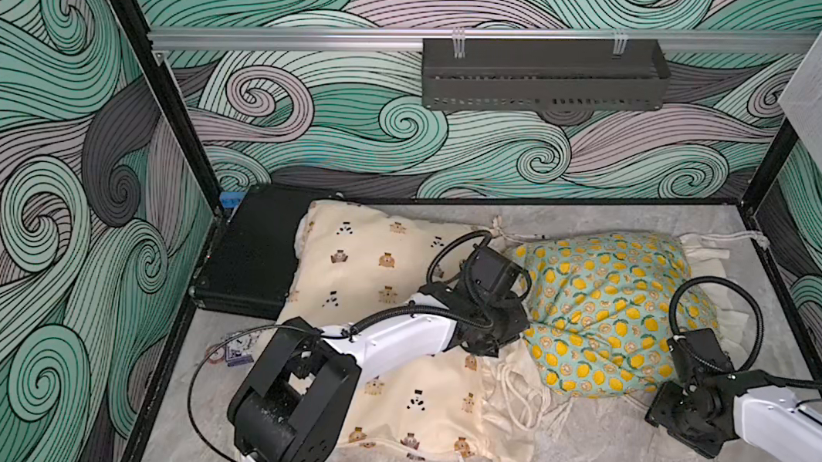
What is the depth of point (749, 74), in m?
1.046
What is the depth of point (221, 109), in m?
1.107
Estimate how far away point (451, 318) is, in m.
0.657
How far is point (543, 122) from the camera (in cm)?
113.9
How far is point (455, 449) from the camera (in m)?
0.858
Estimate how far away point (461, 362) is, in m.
0.905
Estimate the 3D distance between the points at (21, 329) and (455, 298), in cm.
56.7
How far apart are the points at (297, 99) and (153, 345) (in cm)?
53.4
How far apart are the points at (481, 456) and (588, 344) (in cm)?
24.2
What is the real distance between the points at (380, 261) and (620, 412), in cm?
47.3
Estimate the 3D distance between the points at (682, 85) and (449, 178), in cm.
49.8
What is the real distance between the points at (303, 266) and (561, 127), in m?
0.585
